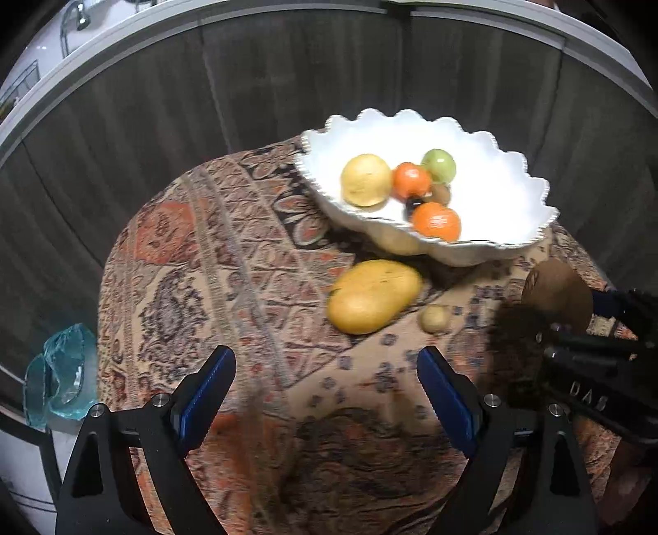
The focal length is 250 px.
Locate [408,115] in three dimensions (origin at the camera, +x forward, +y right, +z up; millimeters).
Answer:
(305, 123, 243)

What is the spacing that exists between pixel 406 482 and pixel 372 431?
0.044 metres

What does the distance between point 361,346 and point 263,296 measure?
0.090m

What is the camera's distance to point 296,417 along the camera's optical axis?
149 millimetres

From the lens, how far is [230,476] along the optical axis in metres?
0.121

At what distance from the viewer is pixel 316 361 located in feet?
0.566

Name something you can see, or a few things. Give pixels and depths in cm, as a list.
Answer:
- patterned cloth (230,264): 23.1 cm

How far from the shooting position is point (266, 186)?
1.006ft

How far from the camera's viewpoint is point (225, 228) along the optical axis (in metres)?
0.263

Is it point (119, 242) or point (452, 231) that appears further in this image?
point (119, 242)

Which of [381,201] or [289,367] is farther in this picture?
[381,201]

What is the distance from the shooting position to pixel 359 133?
0.987 ft

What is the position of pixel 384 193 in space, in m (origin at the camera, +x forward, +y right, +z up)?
(0.239, 0.059, 0.086)

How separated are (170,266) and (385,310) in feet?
0.720

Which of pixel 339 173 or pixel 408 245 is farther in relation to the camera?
pixel 339 173

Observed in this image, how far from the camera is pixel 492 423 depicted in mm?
55

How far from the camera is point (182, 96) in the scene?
30.6cm

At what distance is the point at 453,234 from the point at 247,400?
0.681 ft
